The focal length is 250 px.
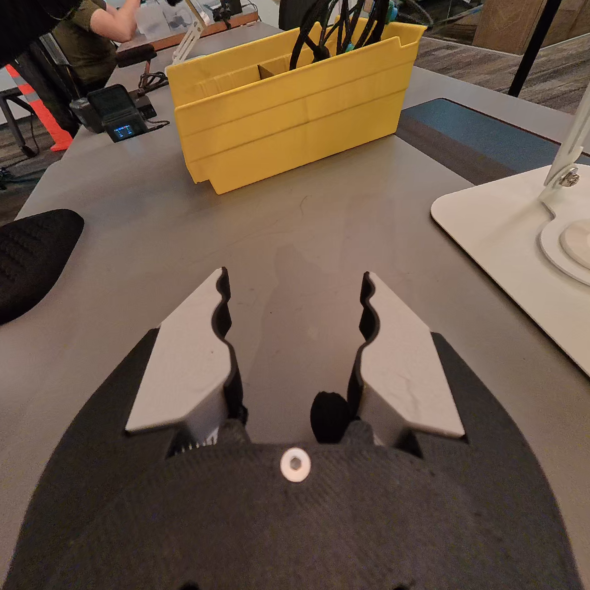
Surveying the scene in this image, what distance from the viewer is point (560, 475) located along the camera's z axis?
0.12 m

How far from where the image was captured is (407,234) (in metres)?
0.23

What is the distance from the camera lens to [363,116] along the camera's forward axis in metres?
0.32

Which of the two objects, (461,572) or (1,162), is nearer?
(461,572)

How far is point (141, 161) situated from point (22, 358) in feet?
1.20

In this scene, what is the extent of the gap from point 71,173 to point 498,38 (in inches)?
140.89

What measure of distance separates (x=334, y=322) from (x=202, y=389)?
13.8cm

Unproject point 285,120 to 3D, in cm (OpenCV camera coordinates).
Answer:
(-1.1, -20.0, 28.4)

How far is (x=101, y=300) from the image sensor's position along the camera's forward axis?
0.820ft

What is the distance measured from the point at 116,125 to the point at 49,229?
33.0 cm

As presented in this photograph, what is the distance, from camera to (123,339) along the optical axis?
0.22 metres

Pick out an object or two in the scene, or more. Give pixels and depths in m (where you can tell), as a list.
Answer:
- lit screen (125, 131): 0.514 m
- orange cone (41, 105)

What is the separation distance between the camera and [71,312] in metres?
0.25

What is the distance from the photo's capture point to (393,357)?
0.259 feet

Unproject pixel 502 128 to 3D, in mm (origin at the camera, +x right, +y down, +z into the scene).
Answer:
(264, -212, 314)

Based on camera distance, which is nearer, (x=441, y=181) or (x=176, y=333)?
(x=176, y=333)

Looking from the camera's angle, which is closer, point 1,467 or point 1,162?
point 1,467

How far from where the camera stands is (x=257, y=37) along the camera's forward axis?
104.1 cm
